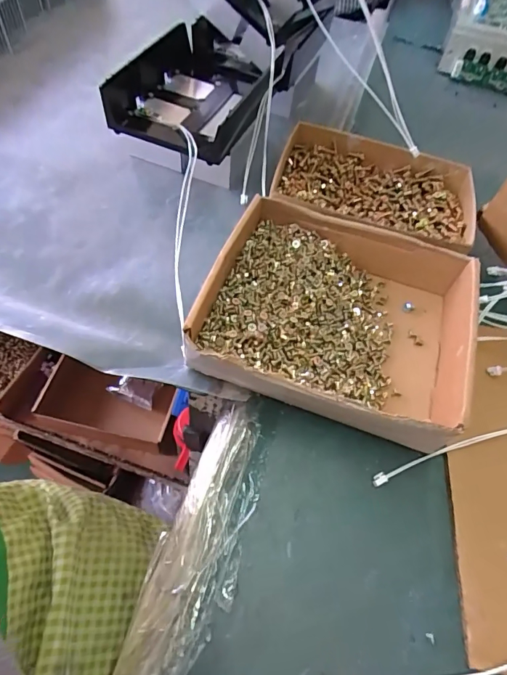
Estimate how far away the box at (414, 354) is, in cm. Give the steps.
Endpoints: (207, 275), (475, 372)
True size: about 24.5 cm
Size in pixels = sqrt((475 - 207)^2 + (372 - 275)^2) = 285 px
Focal length: about 430 px
Depth = focal length * true size / size in pixels = 430 * 24.5 / 285 = 37.0 cm
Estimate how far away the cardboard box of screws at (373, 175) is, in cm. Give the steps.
Endpoints: (279, 159), (476, 214)
True size: about 22.0 cm
Size in pixels = sqrt((476 - 279)^2 + (214 - 159)^2) = 205 px
Depth = focal length * true size / size in pixels = 430 * 22.0 / 205 = 46.1 cm
